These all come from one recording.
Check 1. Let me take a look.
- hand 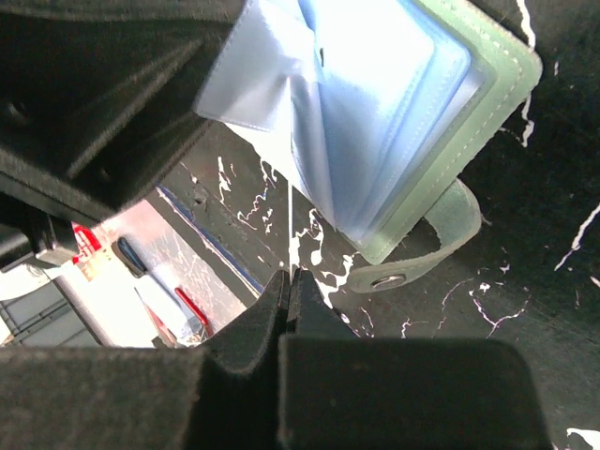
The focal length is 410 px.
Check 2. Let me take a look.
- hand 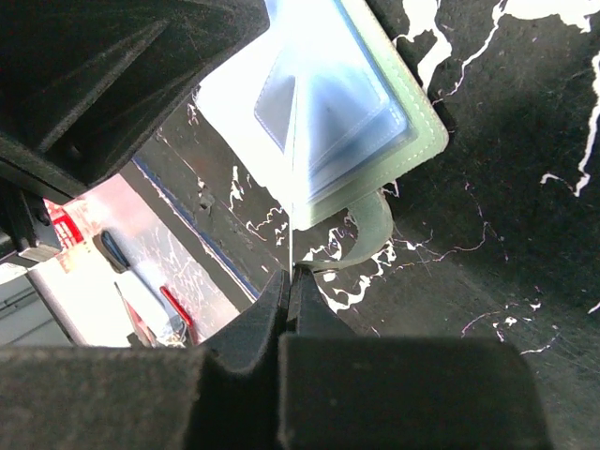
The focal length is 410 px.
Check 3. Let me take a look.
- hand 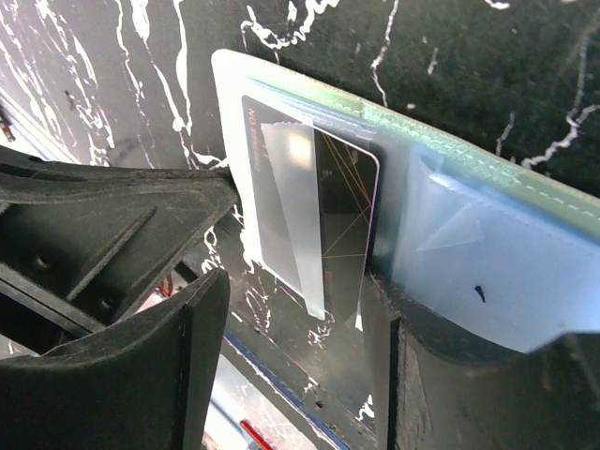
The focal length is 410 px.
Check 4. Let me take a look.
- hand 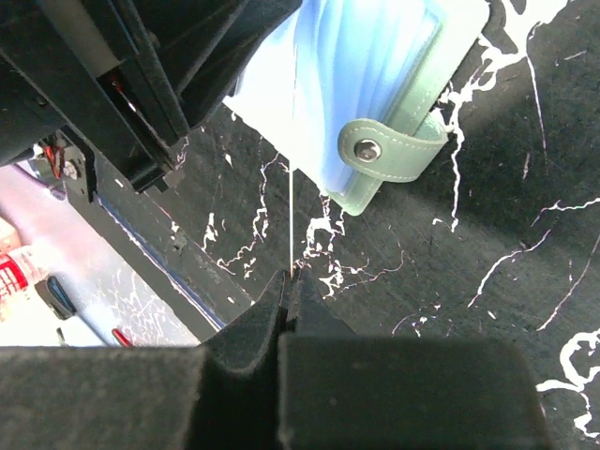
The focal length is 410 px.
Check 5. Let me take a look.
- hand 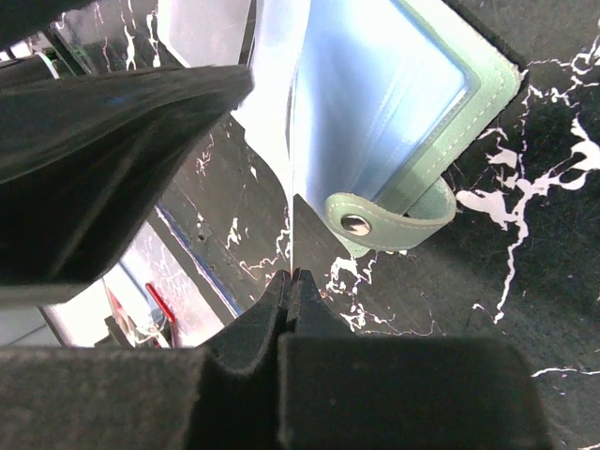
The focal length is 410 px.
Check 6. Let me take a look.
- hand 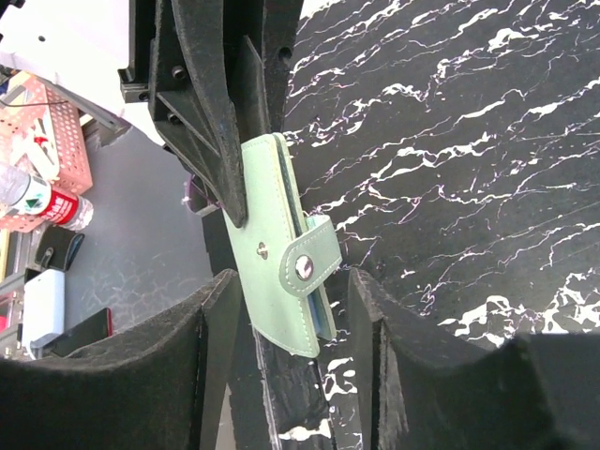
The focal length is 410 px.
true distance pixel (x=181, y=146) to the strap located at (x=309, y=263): 10.1cm.
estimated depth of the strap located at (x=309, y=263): 18.3cm.
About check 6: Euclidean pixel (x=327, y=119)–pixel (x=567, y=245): 35.1cm.
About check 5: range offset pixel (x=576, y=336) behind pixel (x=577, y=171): 2.1cm.
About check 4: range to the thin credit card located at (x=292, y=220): 22.8cm.
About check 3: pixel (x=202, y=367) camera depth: 11.0cm.
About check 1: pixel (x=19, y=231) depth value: 10.2cm.
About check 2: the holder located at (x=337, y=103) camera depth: 14.1cm.
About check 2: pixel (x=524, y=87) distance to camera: 10.1cm.
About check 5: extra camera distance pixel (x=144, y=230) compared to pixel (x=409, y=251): 30.8cm.
